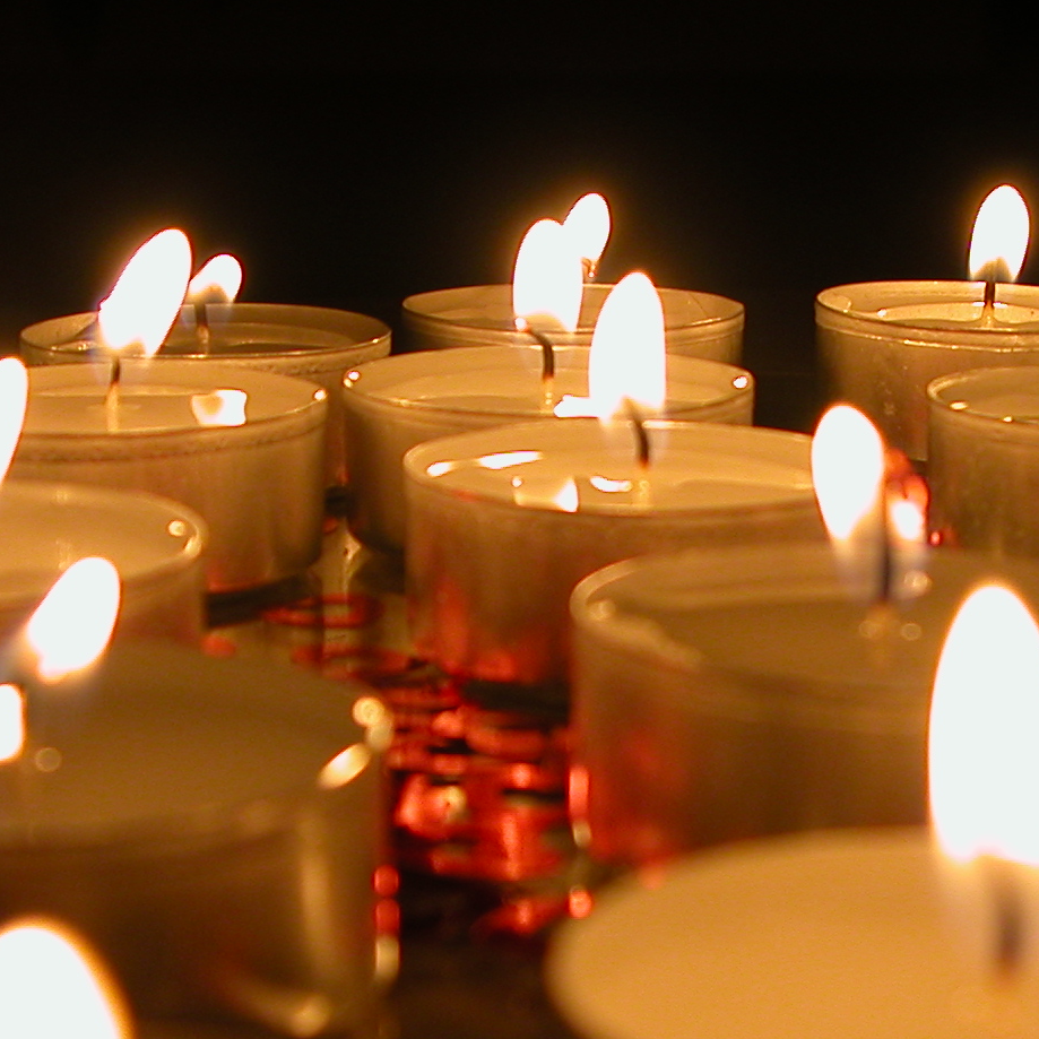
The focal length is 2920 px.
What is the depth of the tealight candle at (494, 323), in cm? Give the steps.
Edges: (404, 313), (744, 327)
Physical span: about 3.8 cm
Apparent span = sqrt((744 - 404)^2 + (327 - 313)^2) = 340 px
Depth = focal length * physical span / apparent span = 2920 * 3.8 / 340 = 32.6 cm
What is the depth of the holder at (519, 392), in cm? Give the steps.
Edges: (350, 523), (752, 376)
Physical span: about 4.1 cm
Apparent span = sqrt((752 - 350)^2 + (523 - 376)^2) = 428 px
Depth = focal length * physical span / apparent span = 2920 * 4.1 / 428 = 28.0 cm
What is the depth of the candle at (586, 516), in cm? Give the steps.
Edges: (407, 577), (823, 523)
Physical span: about 3.6 cm
Apparent span = sqrt((823 - 407)^2 + (577 - 523)^2) = 419 px
Depth = focal length * physical span / apparent span = 2920 * 3.6 / 419 = 25.1 cm
